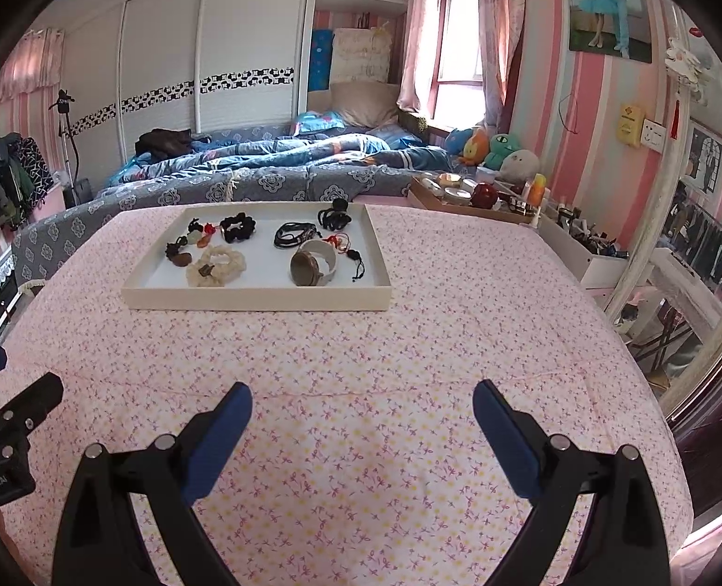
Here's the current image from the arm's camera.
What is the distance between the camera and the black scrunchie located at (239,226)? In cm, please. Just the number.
44.1

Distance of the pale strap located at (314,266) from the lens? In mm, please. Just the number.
317

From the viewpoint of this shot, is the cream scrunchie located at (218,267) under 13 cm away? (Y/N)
N

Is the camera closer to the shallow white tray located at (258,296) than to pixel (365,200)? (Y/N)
Y

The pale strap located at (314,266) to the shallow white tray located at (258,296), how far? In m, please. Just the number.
0.071

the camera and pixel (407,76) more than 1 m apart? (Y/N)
Y

